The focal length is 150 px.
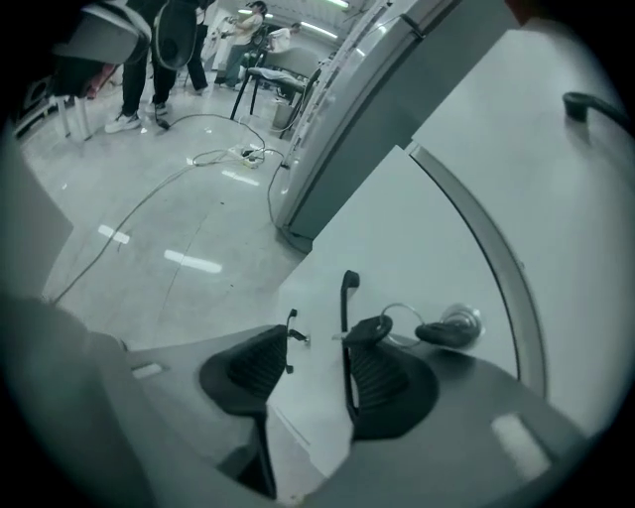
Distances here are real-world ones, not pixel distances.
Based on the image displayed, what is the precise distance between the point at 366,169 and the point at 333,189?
0.337 ft

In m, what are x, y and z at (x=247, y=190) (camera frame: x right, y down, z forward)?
(-0.305, -0.283, 0.608)

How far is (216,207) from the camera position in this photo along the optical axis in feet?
1.613

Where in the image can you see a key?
(449, 328)

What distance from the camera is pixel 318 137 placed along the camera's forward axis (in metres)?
0.280

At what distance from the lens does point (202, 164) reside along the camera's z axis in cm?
55.2

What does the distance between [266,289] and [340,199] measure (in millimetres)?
354

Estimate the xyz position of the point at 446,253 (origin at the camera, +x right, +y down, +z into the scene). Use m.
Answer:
(0.079, 0.000, 0.074)

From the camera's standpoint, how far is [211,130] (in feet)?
2.315

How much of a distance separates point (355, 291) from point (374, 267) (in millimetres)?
29

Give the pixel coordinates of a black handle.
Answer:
(345, 326)

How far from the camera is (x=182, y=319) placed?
0.290 m

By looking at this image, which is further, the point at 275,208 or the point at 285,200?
the point at 275,208

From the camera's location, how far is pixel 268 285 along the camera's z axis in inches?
17.90

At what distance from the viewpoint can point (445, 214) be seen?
0.079m

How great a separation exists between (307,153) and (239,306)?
434 mm

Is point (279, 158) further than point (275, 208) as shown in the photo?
Yes

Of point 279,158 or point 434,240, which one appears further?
point 279,158

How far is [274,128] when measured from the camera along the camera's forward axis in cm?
108.1
